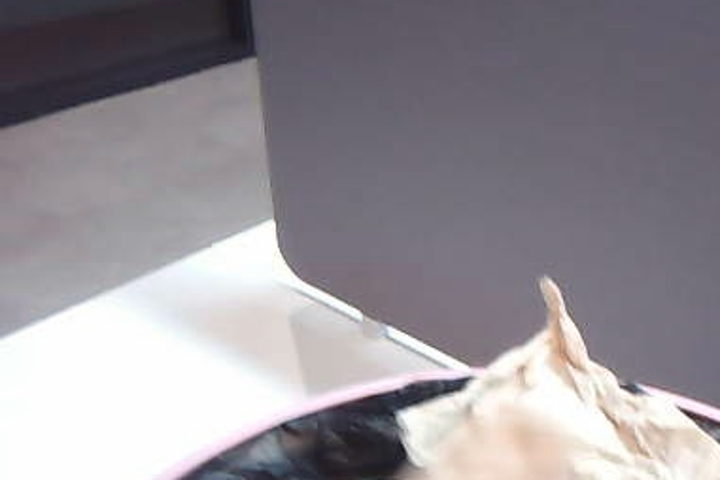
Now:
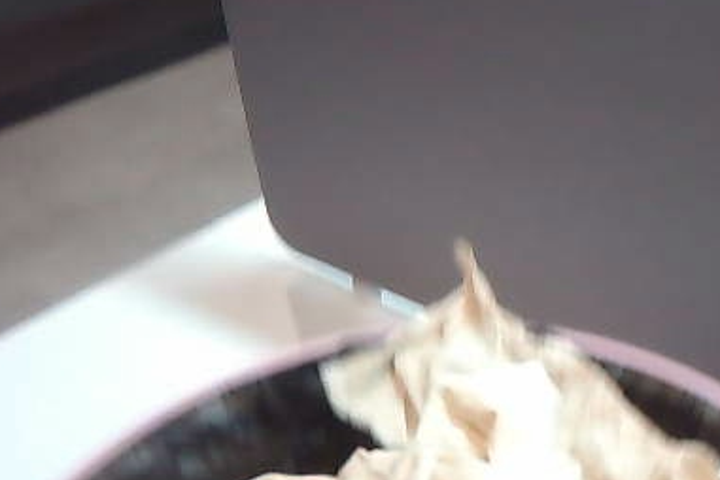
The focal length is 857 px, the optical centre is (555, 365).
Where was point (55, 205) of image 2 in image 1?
[35, 213]
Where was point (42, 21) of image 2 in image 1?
[38, 29]
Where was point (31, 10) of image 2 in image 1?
[27, 16]
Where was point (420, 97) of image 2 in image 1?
[459, 127]
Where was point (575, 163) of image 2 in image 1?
[621, 207]
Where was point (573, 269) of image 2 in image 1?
[606, 316]
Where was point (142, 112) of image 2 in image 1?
[132, 127]
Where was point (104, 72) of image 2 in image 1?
[97, 84]
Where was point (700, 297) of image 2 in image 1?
out of view
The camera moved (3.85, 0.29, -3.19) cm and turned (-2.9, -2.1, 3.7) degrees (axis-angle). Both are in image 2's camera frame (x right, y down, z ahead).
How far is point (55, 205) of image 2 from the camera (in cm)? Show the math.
In image 1: (35, 213)
Lens distortion: small
Corrected for the turn = (35, 213) rotated by (2.9, 2.1, -3.7) degrees = (63, 204)
Shift in x = 63 - 55 = 8 px, too small to triangulate
Depth by eye: about 231.8 cm
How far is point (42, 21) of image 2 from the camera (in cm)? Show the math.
In image 1: (38, 29)
Lens distortion: small
Corrected for the turn = (38, 29) rotated by (2.9, 2.1, -3.7) degrees = (48, 19)
Shift in x = 48 - 42 = 6 px, too small to triangulate
Depth by eye: about 270.8 cm
